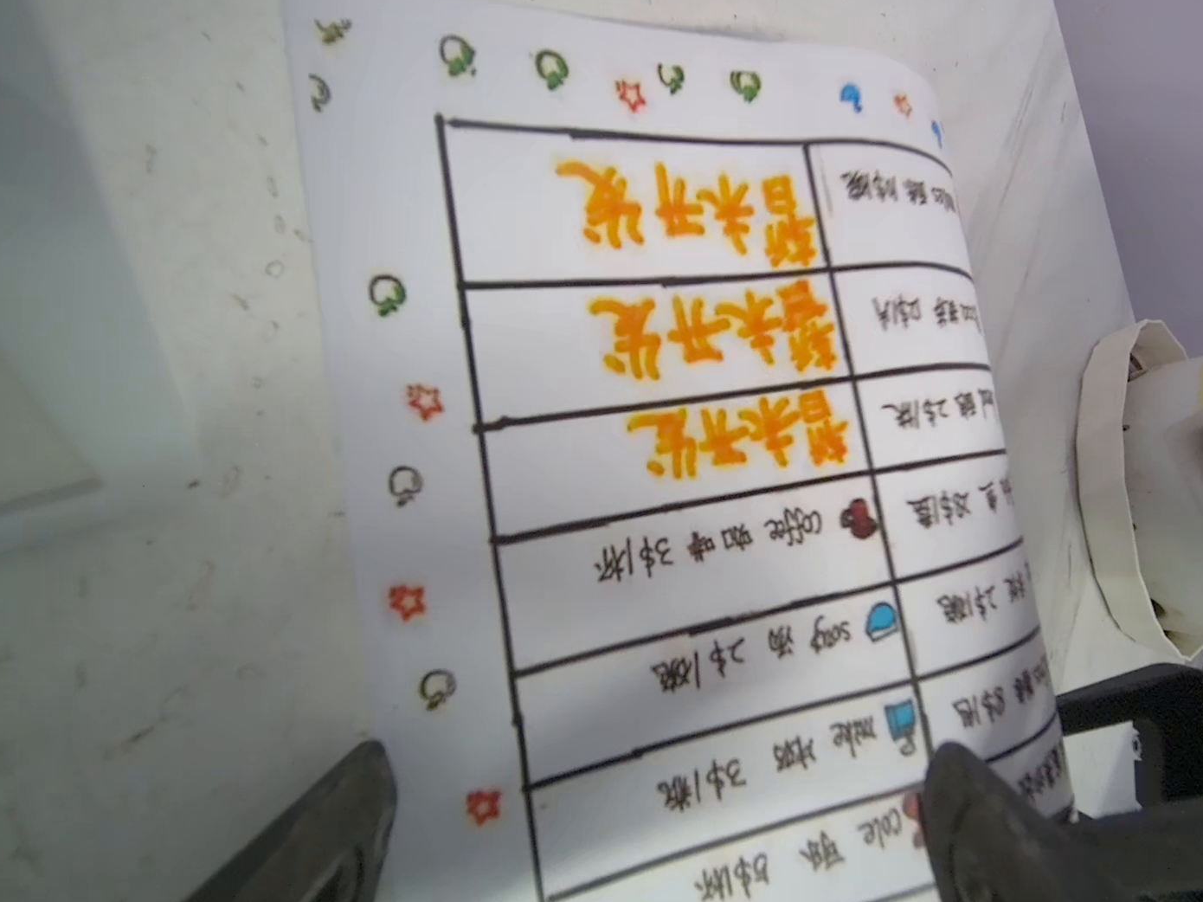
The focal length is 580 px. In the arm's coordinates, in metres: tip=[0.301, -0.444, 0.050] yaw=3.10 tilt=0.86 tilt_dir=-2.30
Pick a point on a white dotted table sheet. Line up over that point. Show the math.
White dotted table sheet: pixel (696, 585)
Spot straight below the gripper: (594, 735)
Offset right in the picture: about 0.021 m
Offset up in the picture: about 0.026 m
Picture right, in the arm's axes = (cos(yaw), sin(yaw)) = (cos(3.10), sin(3.10)) = (-0.999, 0.042)
Picture up, in the arm's axes = (-sin(yaw), cos(yaw)) = (-0.042, -0.999)
Move = offset right * picture right + offset up * picture up = 0.021 * (-0.999, 0.042) + 0.026 * (-0.042, -0.999) = (-0.022, -0.025) m
Goal = tip + move = (0.301, -0.444) + (-0.022, -0.025) = (0.279, -0.469) m
Distance to move = sqrt((-0.022)^2 + (-0.025)^2) = 0.033 m
Lined up before moving (within 0.02 m)? 0.033 >= 0.02, so no
